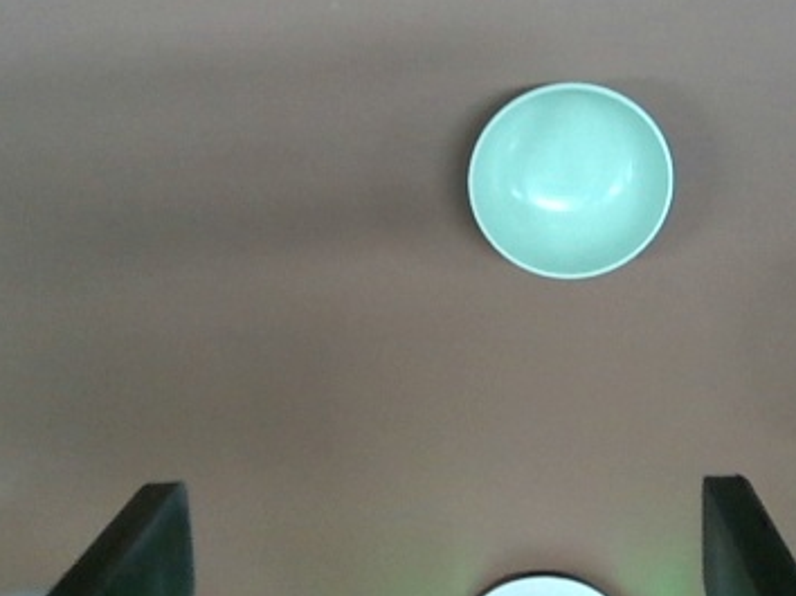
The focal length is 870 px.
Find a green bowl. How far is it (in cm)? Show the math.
Pixel: (570, 181)
Edges: (468, 181), (671, 181)
Span in pixels = 671 - 468 = 203 px
True span ≈ 13.9 cm
Distance = focal length · true span / span in pixels = 870 · 13.9 / 203 = 59.6 cm
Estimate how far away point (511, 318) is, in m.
0.66
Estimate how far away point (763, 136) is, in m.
0.61
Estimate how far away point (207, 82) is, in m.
0.61
